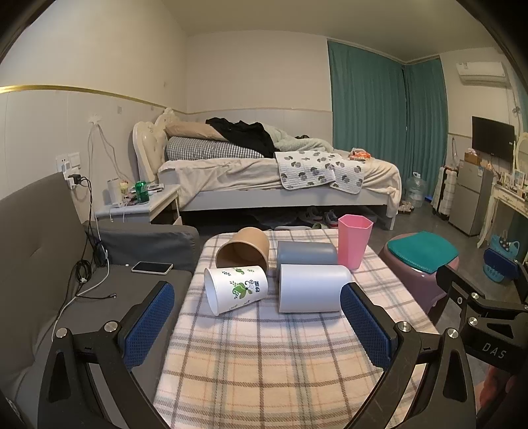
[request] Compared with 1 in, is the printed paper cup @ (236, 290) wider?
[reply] Yes
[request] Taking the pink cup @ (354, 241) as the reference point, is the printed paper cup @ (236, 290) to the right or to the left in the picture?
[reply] left
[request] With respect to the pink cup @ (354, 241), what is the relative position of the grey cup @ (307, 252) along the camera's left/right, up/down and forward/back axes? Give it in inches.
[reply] left: 3.8, down: 0.6 and back: 0.8
